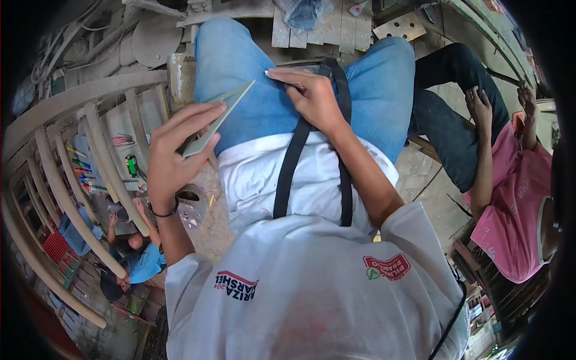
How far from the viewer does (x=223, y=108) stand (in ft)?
0.634

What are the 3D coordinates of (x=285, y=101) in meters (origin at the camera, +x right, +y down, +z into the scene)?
(0.002, -0.141, 0.292)

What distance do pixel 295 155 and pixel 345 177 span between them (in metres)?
0.092

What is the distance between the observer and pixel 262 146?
0.291 m

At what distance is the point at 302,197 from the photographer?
0.277m

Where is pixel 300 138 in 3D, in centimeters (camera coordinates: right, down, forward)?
(2.7, -7.5, 29.1)

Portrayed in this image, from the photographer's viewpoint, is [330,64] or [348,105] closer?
[348,105]

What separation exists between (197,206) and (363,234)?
3.152ft

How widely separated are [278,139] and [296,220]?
5.18 inches

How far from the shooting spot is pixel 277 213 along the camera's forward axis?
0.951 feet

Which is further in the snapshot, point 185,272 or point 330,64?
point 330,64

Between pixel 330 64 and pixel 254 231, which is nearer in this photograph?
pixel 254 231

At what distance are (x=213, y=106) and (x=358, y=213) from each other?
0.894 ft

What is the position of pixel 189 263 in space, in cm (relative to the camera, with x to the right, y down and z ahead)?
(-16.1, 13.4, 26.5)

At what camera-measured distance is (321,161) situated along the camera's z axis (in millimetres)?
274

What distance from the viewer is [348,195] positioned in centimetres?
29.5

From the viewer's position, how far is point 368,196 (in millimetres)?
288

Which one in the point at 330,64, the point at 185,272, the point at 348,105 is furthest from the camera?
the point at 330,64

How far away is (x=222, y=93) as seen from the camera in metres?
0.253

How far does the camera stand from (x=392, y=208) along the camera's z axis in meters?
0.275

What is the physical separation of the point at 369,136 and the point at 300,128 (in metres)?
0.126

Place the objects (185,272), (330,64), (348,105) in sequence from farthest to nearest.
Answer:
(330,64) → (348,105) → (185,272)

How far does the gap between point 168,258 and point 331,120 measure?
0.353m
